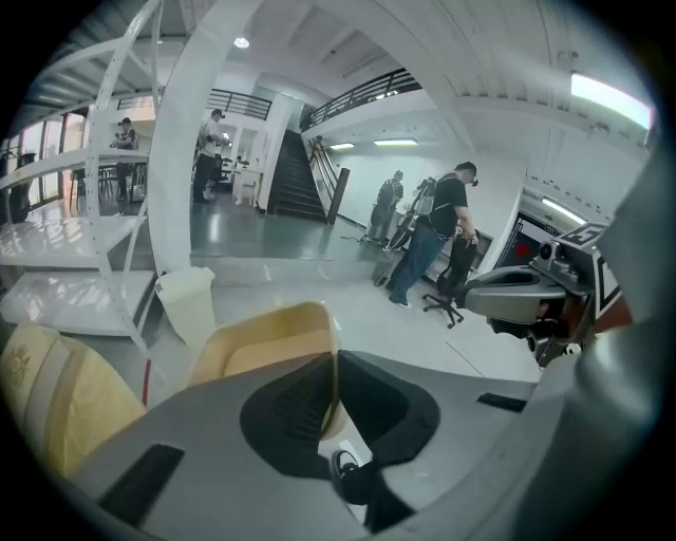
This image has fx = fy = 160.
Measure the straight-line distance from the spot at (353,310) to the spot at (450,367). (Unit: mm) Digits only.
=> 1115
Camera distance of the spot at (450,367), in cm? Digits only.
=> 117.5
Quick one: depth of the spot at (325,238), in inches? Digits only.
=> 96.0
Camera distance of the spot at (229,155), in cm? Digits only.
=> 435.5
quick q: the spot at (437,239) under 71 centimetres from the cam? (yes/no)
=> no
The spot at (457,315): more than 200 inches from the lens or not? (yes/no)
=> no
